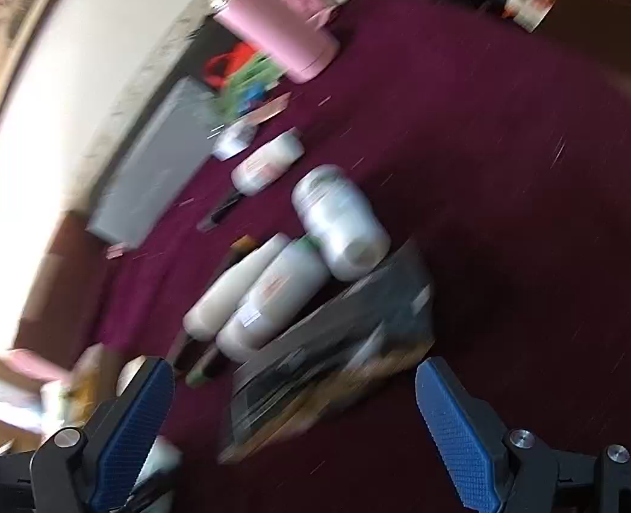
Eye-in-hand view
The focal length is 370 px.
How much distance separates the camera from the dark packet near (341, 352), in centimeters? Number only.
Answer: 16.1
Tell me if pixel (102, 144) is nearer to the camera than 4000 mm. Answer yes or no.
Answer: Yes
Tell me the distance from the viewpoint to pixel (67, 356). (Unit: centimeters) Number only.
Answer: 130.9
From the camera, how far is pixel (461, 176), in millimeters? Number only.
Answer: 195
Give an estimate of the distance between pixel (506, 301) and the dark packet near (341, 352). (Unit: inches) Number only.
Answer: 3.0
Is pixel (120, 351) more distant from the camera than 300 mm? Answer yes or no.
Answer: Yes
